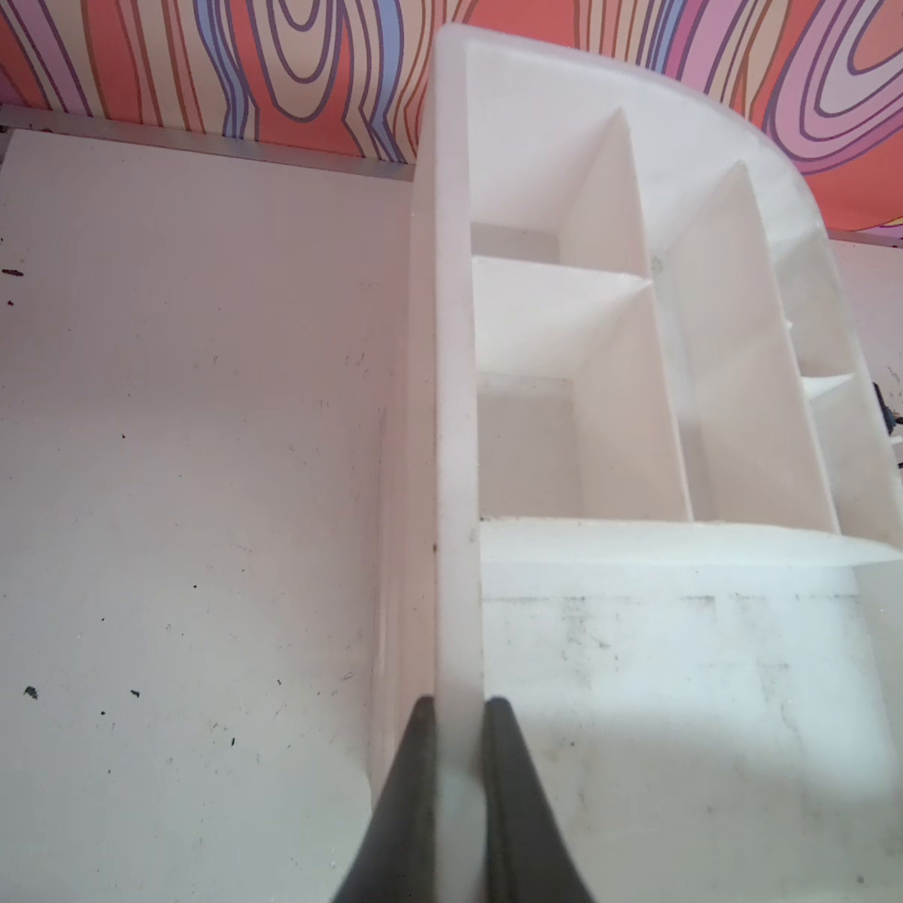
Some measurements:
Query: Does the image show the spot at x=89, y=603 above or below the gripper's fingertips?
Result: above
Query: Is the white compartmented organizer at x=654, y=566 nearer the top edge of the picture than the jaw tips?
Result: yes
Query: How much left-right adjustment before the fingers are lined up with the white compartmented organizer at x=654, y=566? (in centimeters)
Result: right by 6.2
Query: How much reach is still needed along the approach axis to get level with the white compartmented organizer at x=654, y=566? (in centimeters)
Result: 6.6
